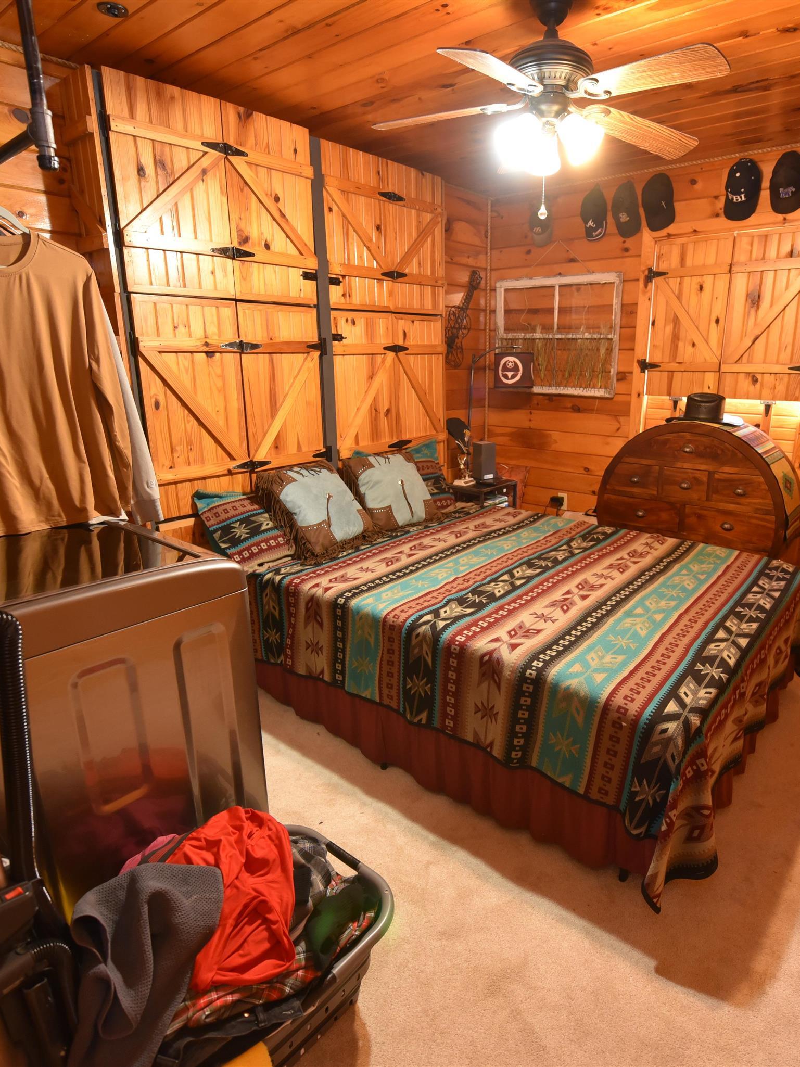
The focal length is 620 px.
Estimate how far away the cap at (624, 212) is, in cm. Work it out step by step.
Edges: (621, 182), (629, 238)
True size: about 31.5 cm
Size in the image = sqrt((629 - 621)^2 + (238 - 182)^2) = 57 px
Distance = focal length * true size / size in the image = 620 * 31.5 / 57 = 342.6 cm
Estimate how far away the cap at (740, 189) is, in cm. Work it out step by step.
Edges: (746, 158), (738, 220)
True size: about 31.4 cm
Size in the image = sqrt((746 - 738)^2 + (220 - 158)^2) = 63 px
Distance = focal length * true size / size in the image = 620 * 31.4 / 63 = 309.0 cm
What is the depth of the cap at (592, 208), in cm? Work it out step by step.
Edges: (596, 183), (595, 240)
True size: about 33.4 cm
Size in the image = sqrt((596 - 595)^2 + (240 - 183)^2) = 57 px
Distance = focal length * true size / size in the image = 620 * 33.4 / 57 = 363.3 cm
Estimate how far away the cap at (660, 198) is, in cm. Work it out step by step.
Edges: (655, 173), (660, 230)
True size: about 31.8 cm
Size in the image = sqrt((660 - 655)^2 + (230 - 173)^2) = 57 px
Distance = focal length * true size / size in the image = 620 * 31.8 / 57 = 345.9 cm
